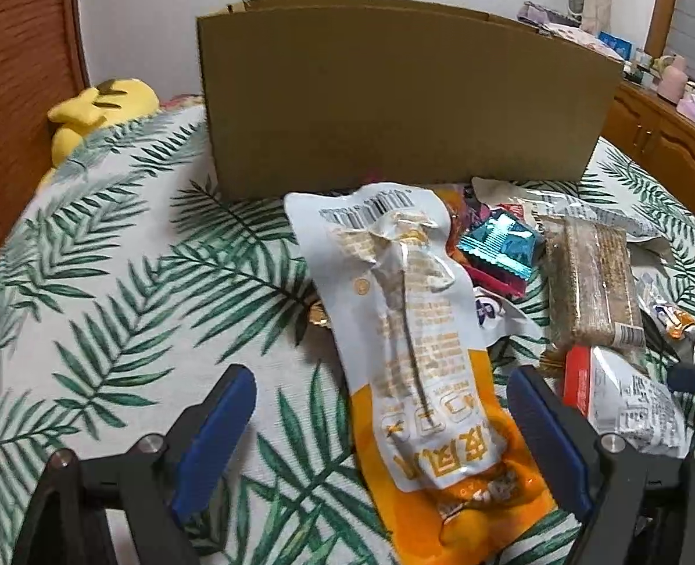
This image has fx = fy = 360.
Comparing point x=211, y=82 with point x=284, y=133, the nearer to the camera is point x=211, y=82.
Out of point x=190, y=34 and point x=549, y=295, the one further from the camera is point x=190, y=34.
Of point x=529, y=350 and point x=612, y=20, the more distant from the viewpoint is point x=612, y=20.
